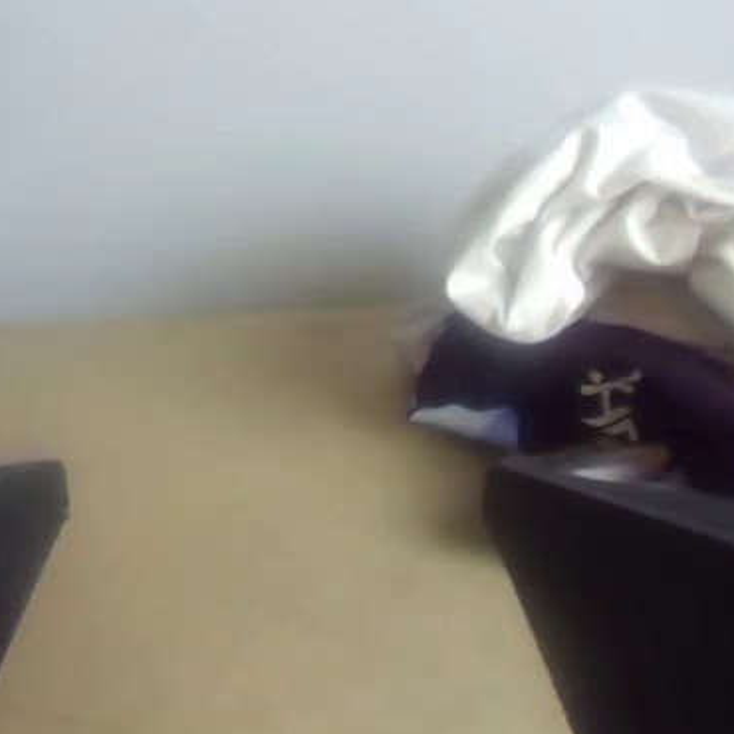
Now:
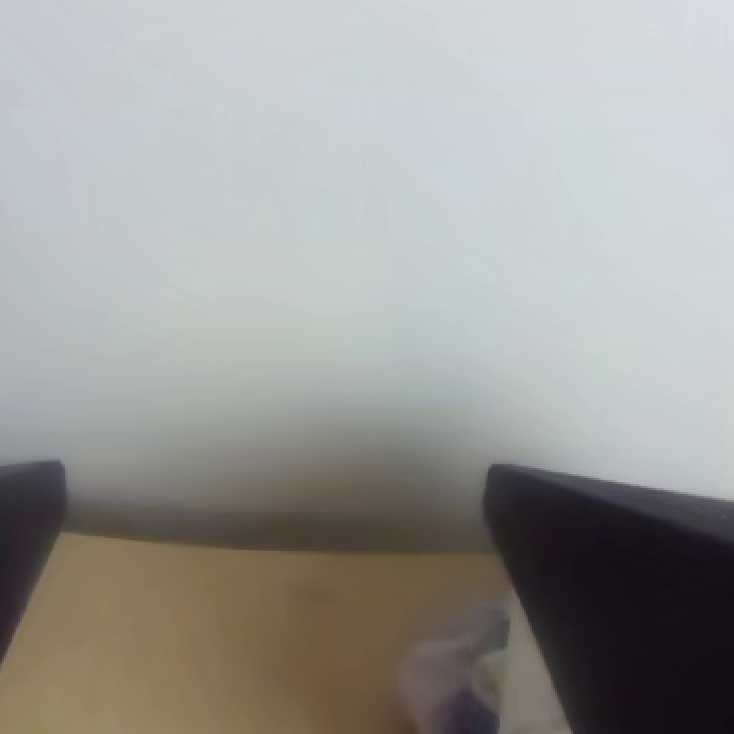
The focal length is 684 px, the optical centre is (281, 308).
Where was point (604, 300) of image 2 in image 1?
[542, 101]
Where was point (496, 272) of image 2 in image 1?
[448, 82]
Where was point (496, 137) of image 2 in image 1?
out of view
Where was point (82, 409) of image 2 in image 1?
[116, 247]
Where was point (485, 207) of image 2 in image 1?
[429, 28]
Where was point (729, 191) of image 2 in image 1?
[628, 4]
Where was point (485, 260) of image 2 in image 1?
[437, 72]
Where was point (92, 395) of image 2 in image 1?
[125, 232]
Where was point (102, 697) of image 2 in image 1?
[128, 395]
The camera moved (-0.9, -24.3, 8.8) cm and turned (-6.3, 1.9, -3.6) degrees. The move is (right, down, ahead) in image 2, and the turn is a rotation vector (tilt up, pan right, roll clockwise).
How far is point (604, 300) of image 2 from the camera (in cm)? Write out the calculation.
Match in image 1: (542, 101)
Lens distortion: too large to triangulate
Depth by eye ≈ 49.9 cm
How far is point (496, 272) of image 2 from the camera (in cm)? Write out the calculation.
Match in image 1: (448, 82)
Lens distortion: too large to triangulate
Depth by eye ≈ 49.8 cm
